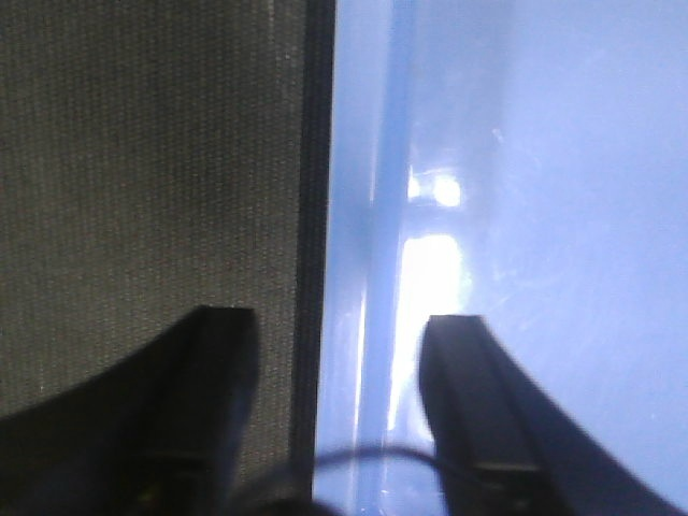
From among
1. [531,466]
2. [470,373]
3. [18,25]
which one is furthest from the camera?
[18,25]

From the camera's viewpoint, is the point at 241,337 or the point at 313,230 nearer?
the point at 241,337

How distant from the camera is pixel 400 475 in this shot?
0.660 ft

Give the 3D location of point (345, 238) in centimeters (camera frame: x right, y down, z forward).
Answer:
(0.5, 0.1, 18.5)

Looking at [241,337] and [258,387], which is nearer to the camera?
[241,337]

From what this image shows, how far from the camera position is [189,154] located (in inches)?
6.90

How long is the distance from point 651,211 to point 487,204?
0.162ft

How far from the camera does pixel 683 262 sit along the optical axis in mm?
171

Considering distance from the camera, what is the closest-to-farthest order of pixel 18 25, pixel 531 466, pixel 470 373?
1. pixel 531 466
2. pixel 470 373
3. pixel 18 25

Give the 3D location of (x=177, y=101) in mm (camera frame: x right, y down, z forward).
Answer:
(-50, -43, 172)

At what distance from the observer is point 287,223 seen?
0.180 metres

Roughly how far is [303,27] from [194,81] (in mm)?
39

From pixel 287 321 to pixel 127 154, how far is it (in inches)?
3.07

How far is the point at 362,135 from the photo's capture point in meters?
0.177

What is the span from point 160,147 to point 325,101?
5.6cm

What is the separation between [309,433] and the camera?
0.668 feet

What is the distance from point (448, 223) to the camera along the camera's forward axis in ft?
0.572

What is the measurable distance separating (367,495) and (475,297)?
0.314 feet

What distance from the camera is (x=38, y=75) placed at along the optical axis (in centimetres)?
17.0

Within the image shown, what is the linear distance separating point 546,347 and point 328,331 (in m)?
0.074

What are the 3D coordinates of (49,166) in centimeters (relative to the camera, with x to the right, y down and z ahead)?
(-9.3, -2.3, 17.6)

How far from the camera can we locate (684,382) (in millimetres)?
182
